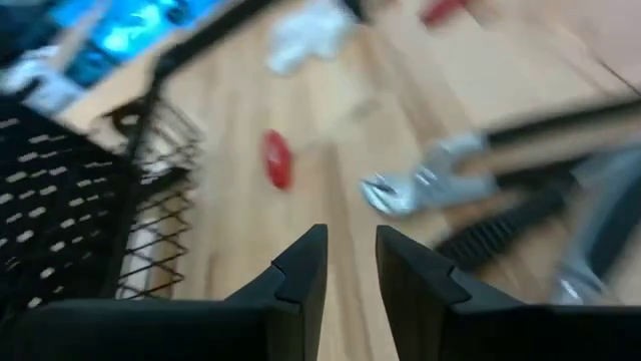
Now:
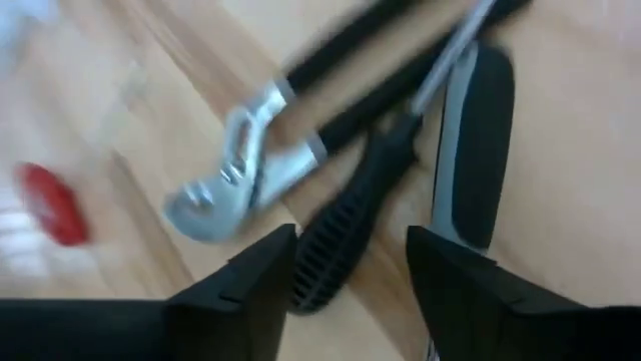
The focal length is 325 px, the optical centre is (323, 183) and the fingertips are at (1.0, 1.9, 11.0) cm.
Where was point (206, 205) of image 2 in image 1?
[390, 191]
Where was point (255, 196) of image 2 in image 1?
[427, 198]
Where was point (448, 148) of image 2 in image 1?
[597, 216]
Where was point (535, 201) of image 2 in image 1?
out of view
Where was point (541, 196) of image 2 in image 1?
out of view
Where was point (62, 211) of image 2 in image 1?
[285, 162]
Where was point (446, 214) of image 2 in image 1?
[581, 255]
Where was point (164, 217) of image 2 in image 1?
[352, 189]
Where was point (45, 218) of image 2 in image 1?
[271, 162]
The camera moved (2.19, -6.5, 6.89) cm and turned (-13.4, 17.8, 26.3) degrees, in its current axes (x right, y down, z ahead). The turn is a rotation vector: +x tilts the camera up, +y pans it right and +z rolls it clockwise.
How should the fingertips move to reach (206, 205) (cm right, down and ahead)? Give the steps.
Match in image 1: (390, 191)
Lens distortion: small
Corrected for the turn = (390, 191) rotated by (13.4, -17.8, -26.3) degrees = (270, 108)
Disparity in y = 108 − 205 = -97 px
Pixels from centre = 108 − 183 = -75 px
Depth = (focal length × move down − pixels from centre × move ahead) / disparity = (325 × (-6.5) − (-75) × 6.89) / (-97) = (-2112.5 − (-516.75)) / (-97) = -1595.75 / (-97) = 16.5 cm
Right of the camera = (x − centre x) × depth / focal length = (206 − 323) × 16.5 / 325 = -5.9 cm
Down from the camera = (y − centre y) × depth / focal length = (205 − 183) × 16.5 / 325 = 1.1 cm
From the fingertips = (right, down, depth) − fingertips = (-5.9, 1.1, 16.5) − (1.0, 1.9, 11.0) = (-6.9, -0.8, 5.5) cm
Between the fingers? no
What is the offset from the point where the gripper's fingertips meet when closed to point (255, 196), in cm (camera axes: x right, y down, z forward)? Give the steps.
Match in image 1: (427, 198)
Lens distortion: small
Corrected for the turn = (427, 198) rotated by (13.4, -17.8, -26.3) degrees = (306, 100)
Disparity in y = 100 − 196 = -96 px
Pixels from centre = 100 − 183 = -83 px
Depth = (focal length × move down − pixels from centre × move ahead) / disparity = (325 × (-6.5) − (-83) × 6.89) / (-96) = (-2112.5 − (-571.87)) / (-96) = -1540.63 / (-96) = 16.0 cm
Right of the camera = (x − centre x) × depth / focal length = (255 − 323) × 16.0 / 325 = -3.3 cm
Down from the camera = (y − centre y) × depth / focal length = (196 − 183) × 16.0 / 325 = 0.6 cm
From the fingertips = (right, down, depth) − fingertips = (-3.3, 0.6, 16.0) − (1.0, 1.9, 11.0) = (-4.3, -1.3, 5.0) cm
Between the fingers? no
